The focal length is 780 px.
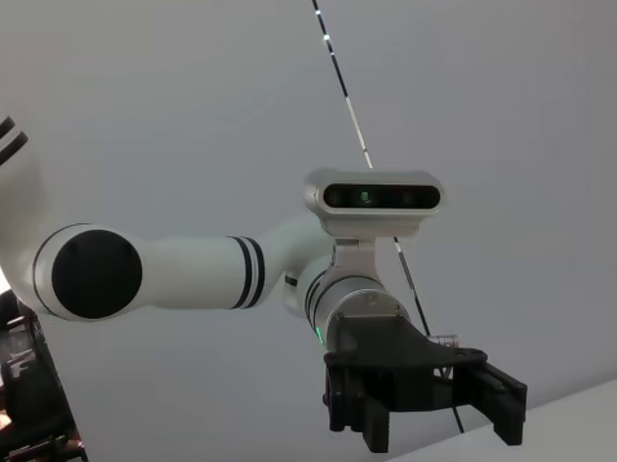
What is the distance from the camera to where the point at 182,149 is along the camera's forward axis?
892 mm

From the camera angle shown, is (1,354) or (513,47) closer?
(513,47)

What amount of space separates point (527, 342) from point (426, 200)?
47.9 cm

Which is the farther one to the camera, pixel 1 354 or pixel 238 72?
pixel 1 354

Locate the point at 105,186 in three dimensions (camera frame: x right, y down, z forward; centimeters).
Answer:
(-23.1, -5.1, 89.5)

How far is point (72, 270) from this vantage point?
484mm

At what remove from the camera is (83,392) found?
91.2 cm

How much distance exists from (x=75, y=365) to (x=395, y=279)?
381mm

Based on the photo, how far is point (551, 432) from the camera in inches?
31.56

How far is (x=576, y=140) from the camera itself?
2.903ft

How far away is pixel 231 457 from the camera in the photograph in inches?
36.25

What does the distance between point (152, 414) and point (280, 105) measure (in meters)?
0.39

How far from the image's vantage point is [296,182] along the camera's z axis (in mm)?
897

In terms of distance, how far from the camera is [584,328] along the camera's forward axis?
35.72 inches

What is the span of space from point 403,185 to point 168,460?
56.3 centimetres

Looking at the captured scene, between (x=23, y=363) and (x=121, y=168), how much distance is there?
11.142 feet

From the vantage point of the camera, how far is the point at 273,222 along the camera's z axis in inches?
35.53

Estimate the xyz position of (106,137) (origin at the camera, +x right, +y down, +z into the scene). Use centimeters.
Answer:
(-22.9, -10.6, 89.0)

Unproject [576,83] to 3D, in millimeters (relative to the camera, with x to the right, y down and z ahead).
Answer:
(303, -167, 878)

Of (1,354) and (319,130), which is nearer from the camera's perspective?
(319,130)

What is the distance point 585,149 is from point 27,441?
3570 millimetres
